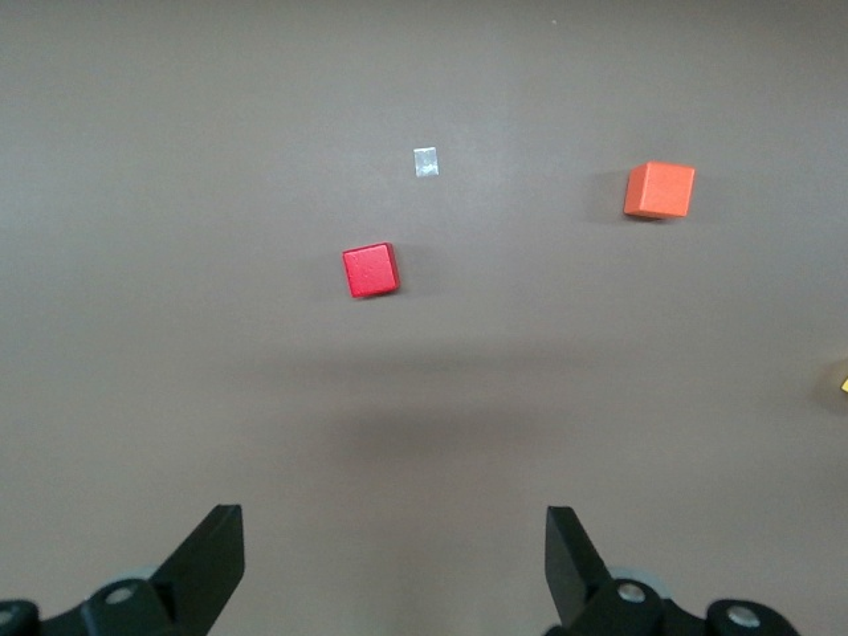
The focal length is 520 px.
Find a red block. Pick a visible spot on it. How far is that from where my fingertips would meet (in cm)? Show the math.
Where the fingertips would meet: at (396, 517), depth ≈ 16.4 cm
Red block: at (369, 265), depth ≈ 52.9 cm
Ahead = object depth − fingertip depth = 52.9 − 16.4 = 36.5 cm
Right of the fingertips ≈ -5.1 cm
Down from the fingertips ≈ -12.2 cm
Straight-line distance = √(ahead² + right² + down²) = √(36.5² + (-5.1)² + (-12.2)²) = 38.8 cm
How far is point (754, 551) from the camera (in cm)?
62.2
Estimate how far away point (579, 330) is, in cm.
58.3
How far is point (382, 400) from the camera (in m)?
0.600
